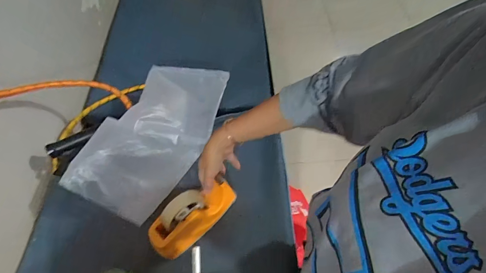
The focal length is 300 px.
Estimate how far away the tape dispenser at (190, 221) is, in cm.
62.4
